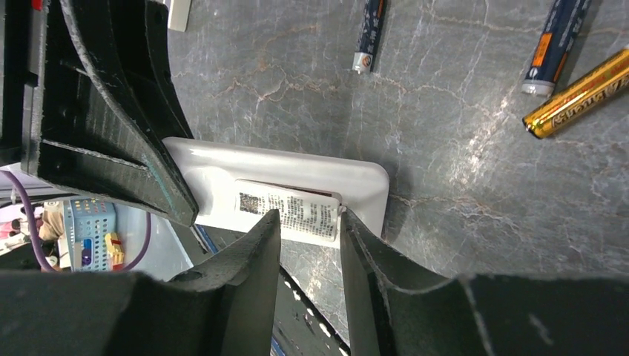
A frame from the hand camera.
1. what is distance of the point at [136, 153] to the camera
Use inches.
approximately 6.4 in
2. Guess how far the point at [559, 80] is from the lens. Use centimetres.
approximately 11.3 cm
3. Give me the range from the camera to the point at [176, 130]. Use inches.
approximately 7.3 in
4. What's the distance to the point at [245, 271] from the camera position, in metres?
approximately 0.079 m
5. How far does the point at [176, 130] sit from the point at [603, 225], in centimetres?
approximately 19.9 cm
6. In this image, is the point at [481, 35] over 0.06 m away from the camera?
yes
